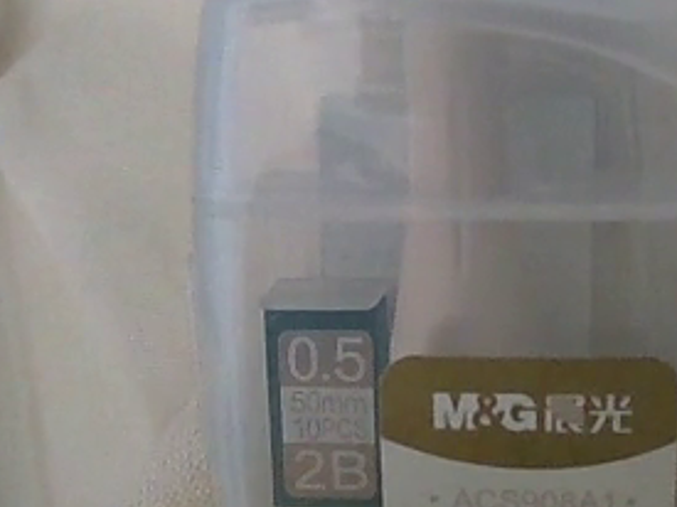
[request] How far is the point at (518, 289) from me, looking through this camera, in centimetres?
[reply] 7.6 centimeters.
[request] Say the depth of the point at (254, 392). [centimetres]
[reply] 7.9 centimeters.
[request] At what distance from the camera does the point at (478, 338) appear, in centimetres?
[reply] 7.4 centimeters.
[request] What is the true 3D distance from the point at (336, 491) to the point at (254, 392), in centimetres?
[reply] 1.0 centimeters.
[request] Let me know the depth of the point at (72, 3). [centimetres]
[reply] 17.7 centimeters.
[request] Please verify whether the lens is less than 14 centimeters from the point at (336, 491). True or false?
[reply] True.
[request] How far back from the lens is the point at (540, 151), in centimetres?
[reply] 7.9 centimeters.
